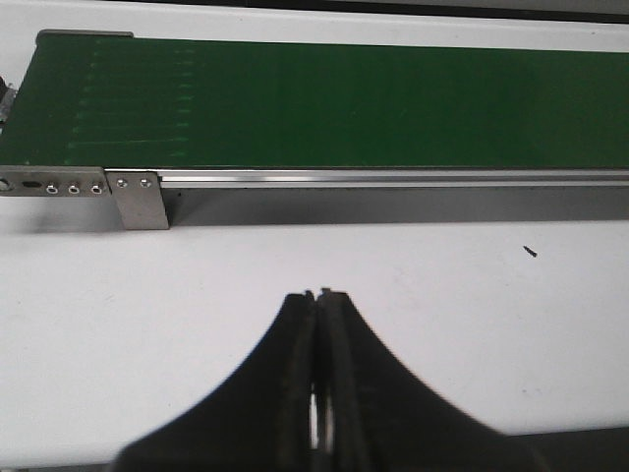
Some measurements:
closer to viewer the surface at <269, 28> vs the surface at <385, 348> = The surface at <385, 348>
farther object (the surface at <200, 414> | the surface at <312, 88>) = The surface at <312, 88>
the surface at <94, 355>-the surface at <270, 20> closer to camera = The surface at <94, 355>
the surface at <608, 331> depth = 373 mm
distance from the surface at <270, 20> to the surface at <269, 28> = 16 mm
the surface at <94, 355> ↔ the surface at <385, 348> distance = 292 mm
